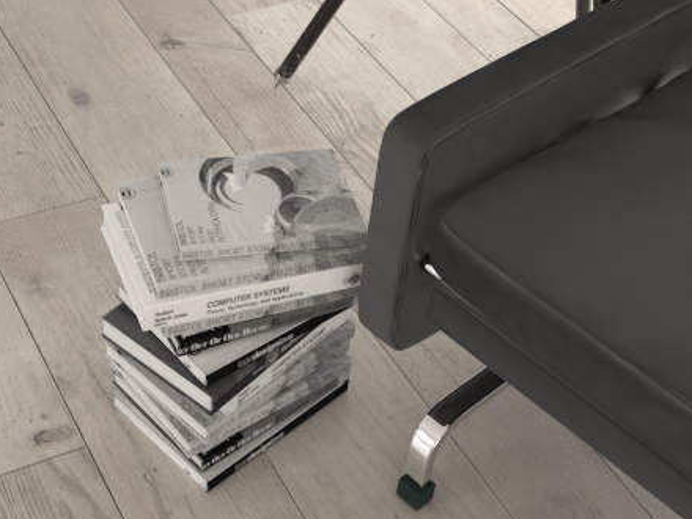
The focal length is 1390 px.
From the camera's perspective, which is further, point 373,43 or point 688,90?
point 373,43

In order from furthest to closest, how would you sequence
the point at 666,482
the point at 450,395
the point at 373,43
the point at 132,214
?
the point at 373,43
the point at 450,395
the point at 132,214
the point at 666,482

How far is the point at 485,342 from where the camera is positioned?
1635mm

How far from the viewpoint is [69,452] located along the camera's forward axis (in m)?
1.94

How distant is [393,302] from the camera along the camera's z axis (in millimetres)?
1738

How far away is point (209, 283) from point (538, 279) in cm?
42

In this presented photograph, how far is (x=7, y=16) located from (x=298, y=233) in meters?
1.18

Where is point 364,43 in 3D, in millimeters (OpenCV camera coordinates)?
(38, -430, 2772)

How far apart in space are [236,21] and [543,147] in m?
1.15

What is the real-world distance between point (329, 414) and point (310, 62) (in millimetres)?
885

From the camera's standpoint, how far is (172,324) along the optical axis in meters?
1.75

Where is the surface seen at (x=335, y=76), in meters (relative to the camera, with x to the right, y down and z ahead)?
(-0.02, -0.35, 2.67)

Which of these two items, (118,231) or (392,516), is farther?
(392,516)

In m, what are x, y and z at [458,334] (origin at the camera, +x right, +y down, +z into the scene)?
(0.13, 0.08, 1.66)

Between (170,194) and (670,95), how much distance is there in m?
0.69

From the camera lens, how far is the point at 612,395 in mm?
1501

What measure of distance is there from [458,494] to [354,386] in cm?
23

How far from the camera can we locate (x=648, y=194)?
1.66 m

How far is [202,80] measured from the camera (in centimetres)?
261

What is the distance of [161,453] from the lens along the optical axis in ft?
6.42

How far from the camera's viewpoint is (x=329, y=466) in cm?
198

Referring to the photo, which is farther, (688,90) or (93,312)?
(93,312)

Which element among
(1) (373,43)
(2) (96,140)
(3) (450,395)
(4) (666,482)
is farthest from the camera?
(1) (373,43)
